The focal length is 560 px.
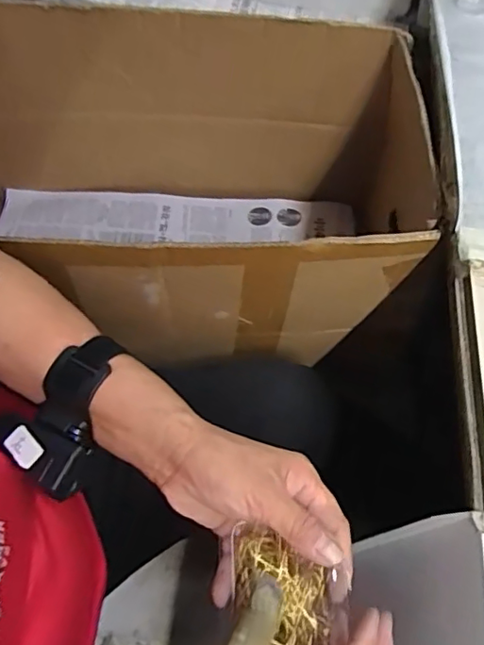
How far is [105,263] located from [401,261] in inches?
10.55

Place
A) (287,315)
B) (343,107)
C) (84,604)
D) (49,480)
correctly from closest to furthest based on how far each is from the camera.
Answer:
1. (49,480)
2. (84,604)
3. (287,315)
4. (343,107)

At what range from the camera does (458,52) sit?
1.935 ft

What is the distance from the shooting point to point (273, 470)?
348 mm

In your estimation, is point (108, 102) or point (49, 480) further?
point (108, 102)

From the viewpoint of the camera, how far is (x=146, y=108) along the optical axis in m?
0.780

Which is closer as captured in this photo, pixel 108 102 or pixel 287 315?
pixel 287 315

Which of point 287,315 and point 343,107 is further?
point 343,107

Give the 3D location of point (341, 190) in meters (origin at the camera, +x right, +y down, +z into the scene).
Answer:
(0.160, -0.212, 0.873)

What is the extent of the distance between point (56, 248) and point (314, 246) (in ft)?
0.722

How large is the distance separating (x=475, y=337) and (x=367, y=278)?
0.135 m

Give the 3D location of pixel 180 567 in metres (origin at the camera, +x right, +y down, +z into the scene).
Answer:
(-0.103, 0.430, 1.052)

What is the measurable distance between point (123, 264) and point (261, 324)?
0.173 m

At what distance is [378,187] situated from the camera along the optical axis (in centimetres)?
84.6

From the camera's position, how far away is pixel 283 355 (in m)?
0.659

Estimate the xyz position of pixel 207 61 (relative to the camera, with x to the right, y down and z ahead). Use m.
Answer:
(-0.043, -0.338, 0.709)

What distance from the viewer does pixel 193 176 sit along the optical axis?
881 mm

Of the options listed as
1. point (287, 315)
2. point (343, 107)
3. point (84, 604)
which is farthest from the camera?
point (343, 107)

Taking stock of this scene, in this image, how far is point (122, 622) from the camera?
101.5 centimetres

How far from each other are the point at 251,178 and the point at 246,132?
0.085 metres

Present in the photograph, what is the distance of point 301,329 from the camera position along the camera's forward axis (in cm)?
62.0

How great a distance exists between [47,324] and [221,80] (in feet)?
1.577

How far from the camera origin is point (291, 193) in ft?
2.942
